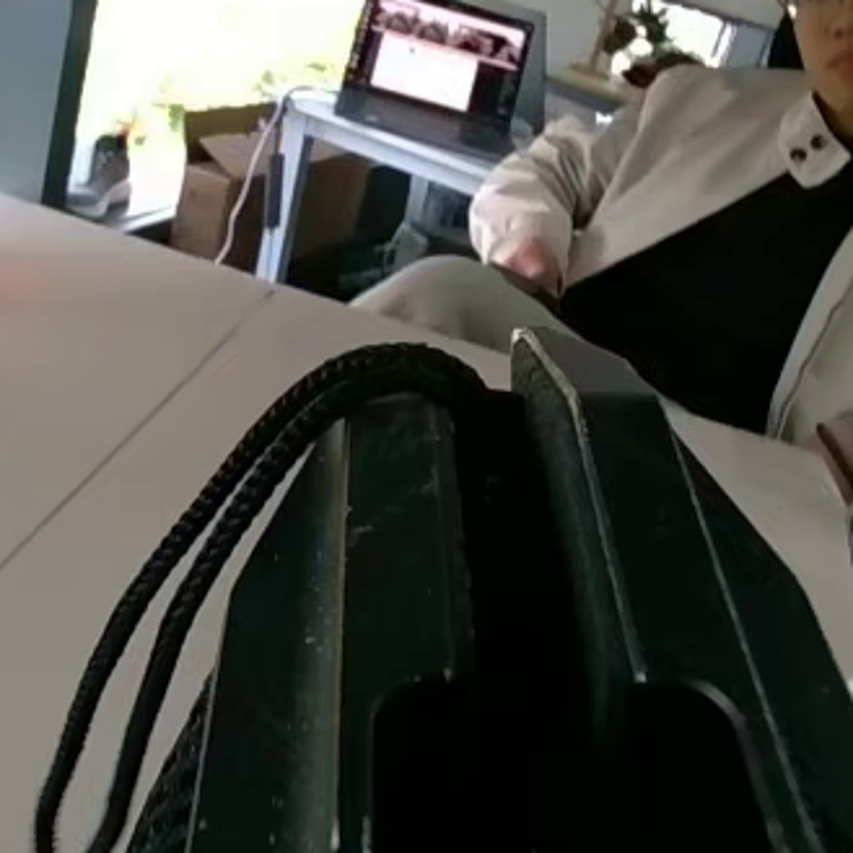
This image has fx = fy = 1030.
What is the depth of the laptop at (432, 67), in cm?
165.0
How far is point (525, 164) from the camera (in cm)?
115.9
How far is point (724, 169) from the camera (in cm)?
101.4
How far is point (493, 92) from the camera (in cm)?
163.8
